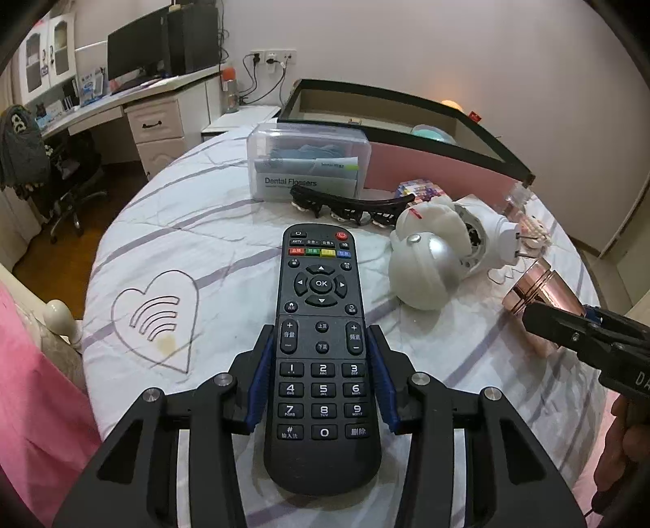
<question>Could you check which is nearer to the camera, pixel (219, 111) or pixel (525, 297)?</question>
<answer>pixel (525, 297)</answer>
<question>How long would a straight line from pixel (344, 220) to pixel (215, 312) be? Report lengths in metres.</question>
<answer>0.111</answer>
<question>hey which is further back, the remote or pixel (486, 200)
It may not be in the frame, in which case answer "N/A".</question>
<answer>pixel (486, 200)</answer>
